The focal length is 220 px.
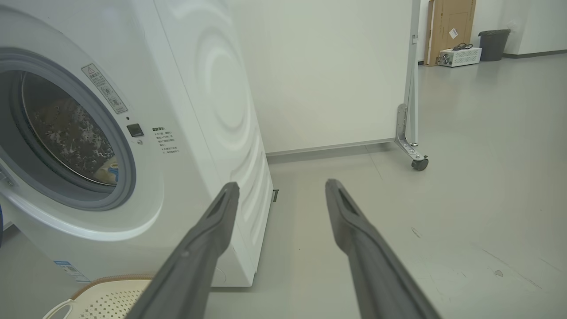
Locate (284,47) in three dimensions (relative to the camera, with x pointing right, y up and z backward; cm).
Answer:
(0.6, 42.4, -84.0)

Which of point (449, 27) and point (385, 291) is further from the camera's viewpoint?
point (449, 27)

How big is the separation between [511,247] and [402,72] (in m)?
0.664

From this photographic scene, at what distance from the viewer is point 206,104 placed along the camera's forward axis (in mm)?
424

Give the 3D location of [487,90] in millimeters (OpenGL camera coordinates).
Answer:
(1507, 494, -1551)

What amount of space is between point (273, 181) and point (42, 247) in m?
0.783

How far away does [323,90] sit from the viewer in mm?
918

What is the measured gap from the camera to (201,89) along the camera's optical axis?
412 mm

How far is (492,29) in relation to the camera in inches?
88.94

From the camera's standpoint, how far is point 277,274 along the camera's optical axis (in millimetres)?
605

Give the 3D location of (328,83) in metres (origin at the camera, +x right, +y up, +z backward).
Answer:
(0.187, 0.304, -0.902)

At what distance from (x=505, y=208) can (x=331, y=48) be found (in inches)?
31.10

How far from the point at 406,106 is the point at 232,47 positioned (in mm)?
745

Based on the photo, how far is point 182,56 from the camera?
0.359m

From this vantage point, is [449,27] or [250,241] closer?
[250,241]

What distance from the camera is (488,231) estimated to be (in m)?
0.599

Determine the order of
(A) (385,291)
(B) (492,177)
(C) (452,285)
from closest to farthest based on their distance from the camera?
(A) (385,291) → (C) (452,285) → (B) (492,177)

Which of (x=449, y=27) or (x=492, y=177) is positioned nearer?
(x=492, y=177)

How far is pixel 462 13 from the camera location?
2241mm

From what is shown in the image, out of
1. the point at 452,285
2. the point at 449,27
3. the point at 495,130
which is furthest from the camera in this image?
the point at 449,27

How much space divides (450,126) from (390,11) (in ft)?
2.557

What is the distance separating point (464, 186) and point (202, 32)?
0.954 meters

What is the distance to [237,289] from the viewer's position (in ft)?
1.910
